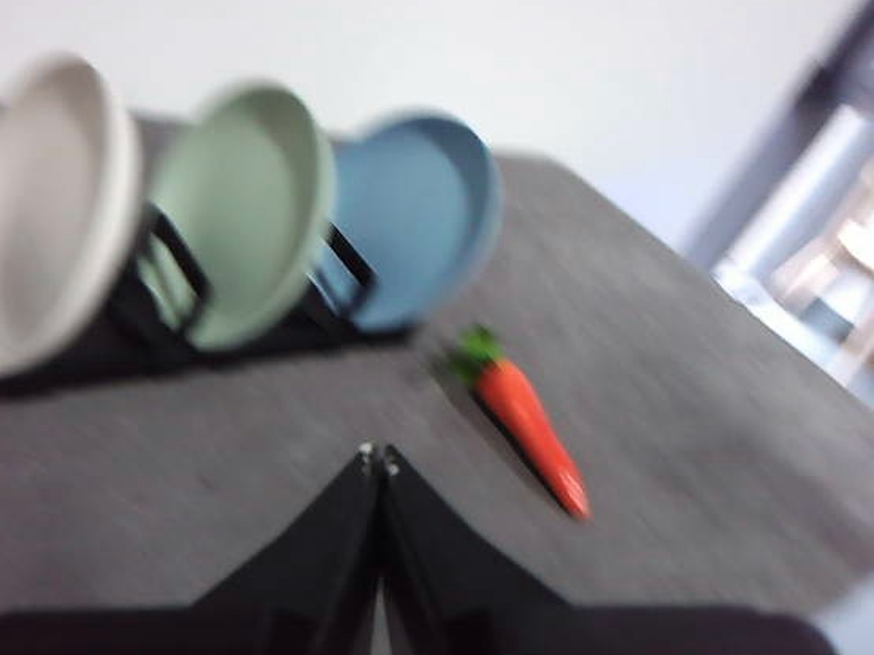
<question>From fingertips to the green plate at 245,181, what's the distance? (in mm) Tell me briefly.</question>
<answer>Straight-line range from the fingertips to the green plate at 245,181: 442 mm.</answer>
